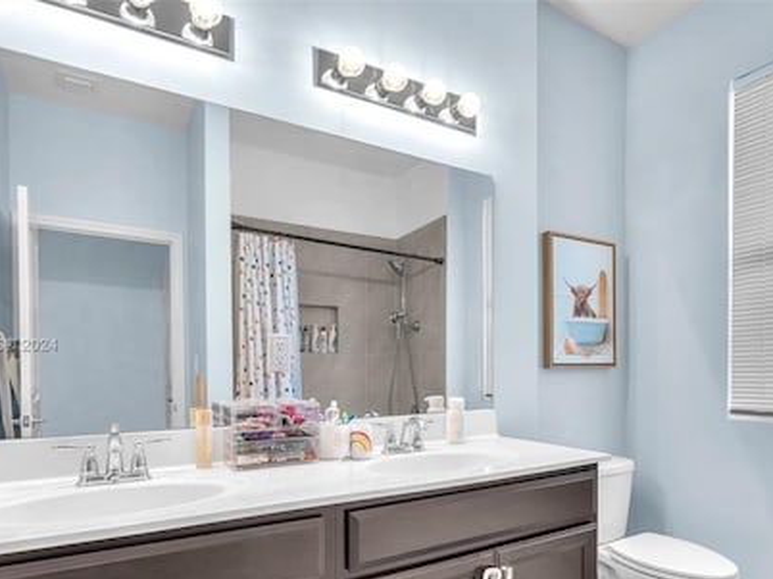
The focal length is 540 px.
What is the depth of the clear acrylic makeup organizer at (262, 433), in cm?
149.9
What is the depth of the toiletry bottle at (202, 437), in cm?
147.1
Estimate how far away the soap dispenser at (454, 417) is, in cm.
198.1
